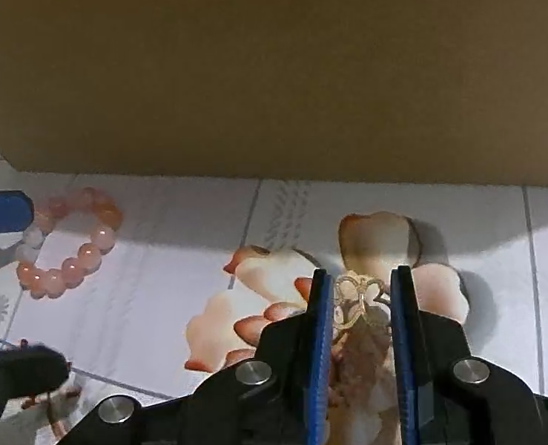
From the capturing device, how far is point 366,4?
96mm

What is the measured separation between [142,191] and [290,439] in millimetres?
138

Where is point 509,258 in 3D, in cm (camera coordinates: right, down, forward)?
(7.2, 1.3, 12.9)

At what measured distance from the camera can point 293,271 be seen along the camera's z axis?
0.484ft

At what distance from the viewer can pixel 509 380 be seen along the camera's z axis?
0.07 meters

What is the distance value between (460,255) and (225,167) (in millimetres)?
90

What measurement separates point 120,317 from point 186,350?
0.03 m

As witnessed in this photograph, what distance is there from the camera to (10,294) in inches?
6.89

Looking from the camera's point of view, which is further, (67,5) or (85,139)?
(85,139)

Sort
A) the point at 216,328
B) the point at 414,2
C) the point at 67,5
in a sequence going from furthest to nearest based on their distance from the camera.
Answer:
the point at 216,328 > the point at 67,5 > the point at 414,2

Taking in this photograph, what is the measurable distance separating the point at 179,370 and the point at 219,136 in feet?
0.26

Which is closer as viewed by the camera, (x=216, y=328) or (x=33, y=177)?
(x=216, y=328)

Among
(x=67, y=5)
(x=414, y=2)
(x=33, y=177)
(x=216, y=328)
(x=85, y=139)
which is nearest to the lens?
(x=414, y=2)

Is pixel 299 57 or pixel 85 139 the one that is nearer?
pixel 299 57

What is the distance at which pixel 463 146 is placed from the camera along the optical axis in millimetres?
130

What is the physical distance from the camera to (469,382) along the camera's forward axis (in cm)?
7.1

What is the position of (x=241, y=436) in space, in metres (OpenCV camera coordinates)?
(-0.007, 0.035, 0.069)

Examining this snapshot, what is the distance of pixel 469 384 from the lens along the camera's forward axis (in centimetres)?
7.0

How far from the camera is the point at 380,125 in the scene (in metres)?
0.13

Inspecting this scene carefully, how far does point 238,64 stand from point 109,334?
10.1 centimetres

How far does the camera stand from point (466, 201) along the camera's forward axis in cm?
14.4

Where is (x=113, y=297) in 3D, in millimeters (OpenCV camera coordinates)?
(-60, 28, 160)

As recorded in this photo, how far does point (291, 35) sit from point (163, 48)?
40 mm
